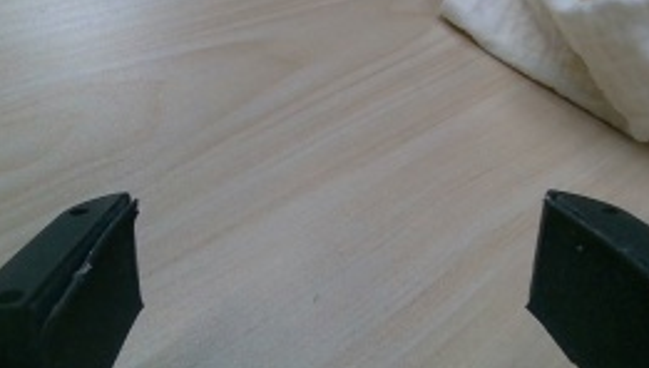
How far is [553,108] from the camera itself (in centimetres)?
23.1

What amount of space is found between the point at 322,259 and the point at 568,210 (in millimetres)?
81

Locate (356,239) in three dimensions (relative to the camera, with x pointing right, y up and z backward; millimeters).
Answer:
(10, -17, -167)

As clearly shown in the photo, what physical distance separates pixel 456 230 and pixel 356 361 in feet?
0.193

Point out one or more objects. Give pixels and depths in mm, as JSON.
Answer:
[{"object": "cloth", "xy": [615, 28], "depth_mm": 212}]

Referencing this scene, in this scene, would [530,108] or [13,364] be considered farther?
[530,108]

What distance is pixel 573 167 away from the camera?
0.211 m

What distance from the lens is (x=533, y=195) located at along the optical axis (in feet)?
0.646

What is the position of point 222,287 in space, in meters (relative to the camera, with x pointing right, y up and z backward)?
(-0.028, -0.028, -0.147)

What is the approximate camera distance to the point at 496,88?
9.07 inches

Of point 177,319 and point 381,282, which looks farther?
point 381,282

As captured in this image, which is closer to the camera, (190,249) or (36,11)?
(190,249)

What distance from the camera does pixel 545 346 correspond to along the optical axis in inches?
6.30

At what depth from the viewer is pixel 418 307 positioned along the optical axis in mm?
158

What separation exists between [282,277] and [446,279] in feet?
0.166

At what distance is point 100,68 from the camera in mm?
185

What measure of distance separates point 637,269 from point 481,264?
0.098 m

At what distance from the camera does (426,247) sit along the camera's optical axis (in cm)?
17.2
